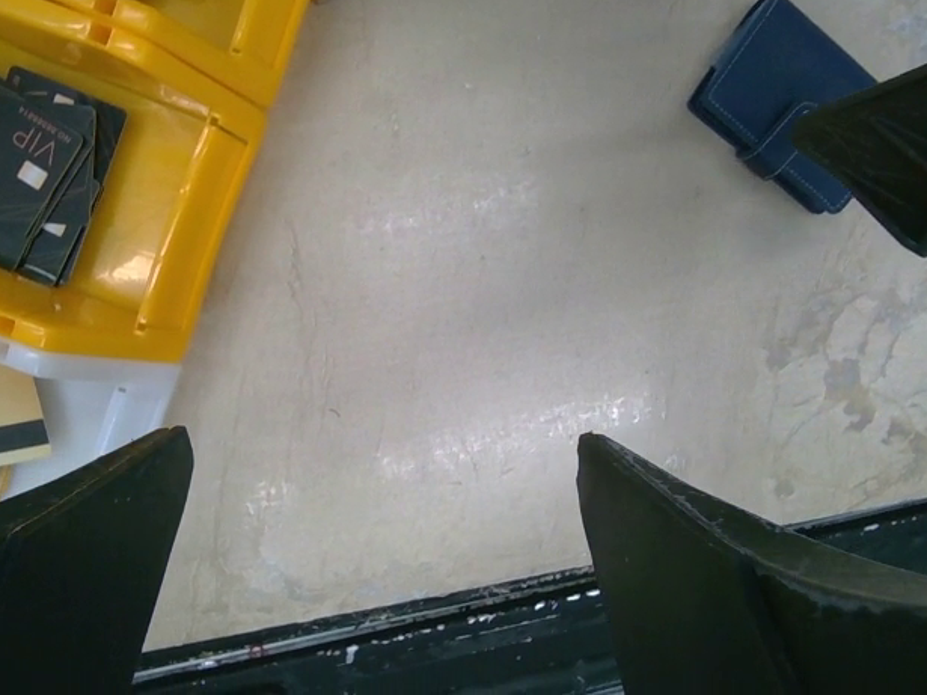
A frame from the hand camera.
Query: Would a person facing the camera need to reach to their right to get the yellow bin at x=119, y=314?
A: no
B: yes
Result: B
Query: A card covers exactly one half of the image, right or left. Which half must it be if the part of the yellow bin at x=119, y=314 is hidden?
A: right
B: left
Result: B
